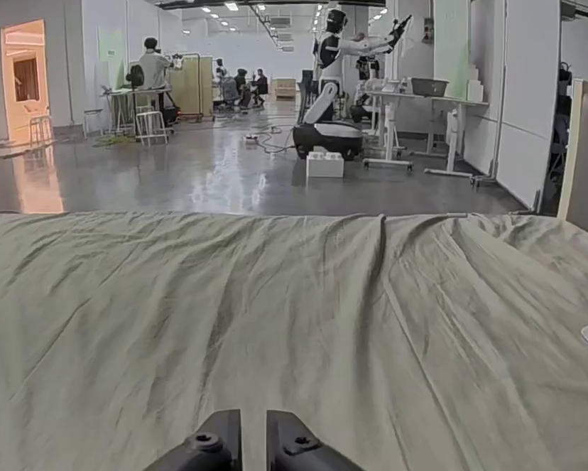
Point (69, 192) is at a depth of 324 cm.
From the viewpoint of this photo, point (217, 347) is 48 cm away.
Point (542, 204) lies at roughly 240 cm from the camera.
